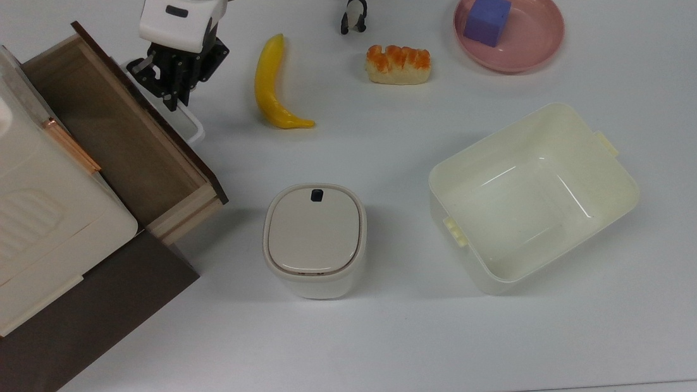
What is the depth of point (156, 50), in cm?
66.8
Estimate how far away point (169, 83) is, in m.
0.724
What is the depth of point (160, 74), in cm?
73.0
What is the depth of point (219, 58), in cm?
75.4
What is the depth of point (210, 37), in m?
0.670
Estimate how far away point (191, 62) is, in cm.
71.7
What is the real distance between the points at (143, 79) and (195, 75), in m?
0.074
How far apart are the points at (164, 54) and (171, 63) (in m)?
0.021
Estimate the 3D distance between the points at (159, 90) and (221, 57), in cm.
9.0
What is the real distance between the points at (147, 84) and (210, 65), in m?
0.091
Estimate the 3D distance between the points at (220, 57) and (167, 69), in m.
0.077
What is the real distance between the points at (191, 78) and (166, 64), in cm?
5.0
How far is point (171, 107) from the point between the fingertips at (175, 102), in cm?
1.7
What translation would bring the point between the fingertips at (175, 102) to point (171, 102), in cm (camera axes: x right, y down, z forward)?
0.2, 0.2, -2.0
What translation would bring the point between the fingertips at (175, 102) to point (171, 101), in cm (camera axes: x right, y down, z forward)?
0.4, 0.1, -2.3
